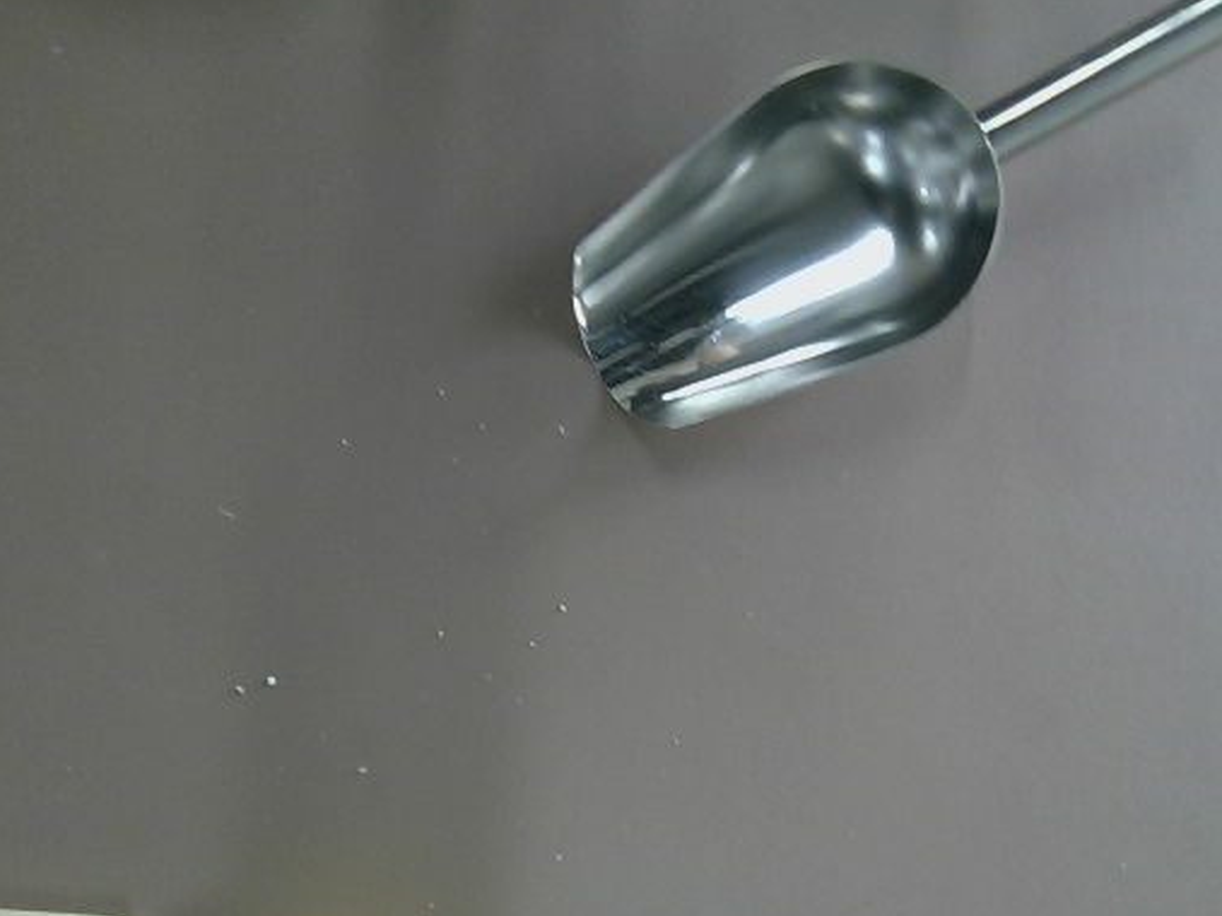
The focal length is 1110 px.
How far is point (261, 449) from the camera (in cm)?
38.7
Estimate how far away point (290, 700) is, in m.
0.39
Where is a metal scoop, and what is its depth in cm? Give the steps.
Position in the image: (823, 227)
Opposite edges: (846, 63), (981, 266)
Apparent span = √((981 − 846)² + (266 − 63)²) = 244 px
Actual span ≈ 7.9 cm
Distance from the camera = focal length × actual span ÷ apparent span = 1110 × 7.9 ÷ 244 = 35.9 cm
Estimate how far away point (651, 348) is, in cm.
37.8
